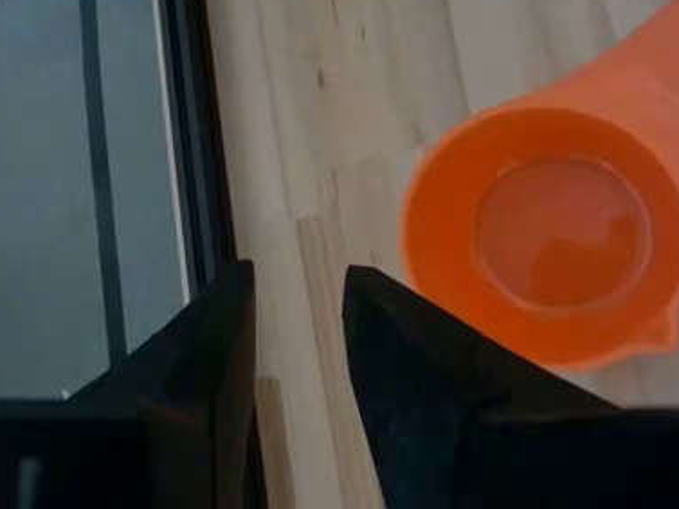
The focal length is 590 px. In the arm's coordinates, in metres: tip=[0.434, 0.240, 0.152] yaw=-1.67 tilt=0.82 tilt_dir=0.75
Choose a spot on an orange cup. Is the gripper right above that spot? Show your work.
Orange cup: at (559, 200)
Where the gripper would land: (528, 285)
Error right in the picture ≈ 0.014 m
Error up in the picture ≈ 0.033 m
Picture right, in the arm's axes = (cos(yaw), sin(yaw)) = (cos(-1.67), sin(-1.67)) = (-0.099, -0.995)
Picture up, in the arm's axes = (-sin(yaw), cos(yaw)) = (0.995, -0.099)
Move = error right × picture right + error up × picture up = 0.014 × (-0.099, -0.995) + 0.033 × (0.995, -0.099) = (0.031, -0.017) m
Goal = tip + move = (0.434, 0.240) + (0.031, -0.017) = (0.465, 0.223) m
Distance to move = √(0.031² + (-0.017)²) = 0.035 m
Lined up (within 0.02 m)? 0.035 ≥ 0.02, so no
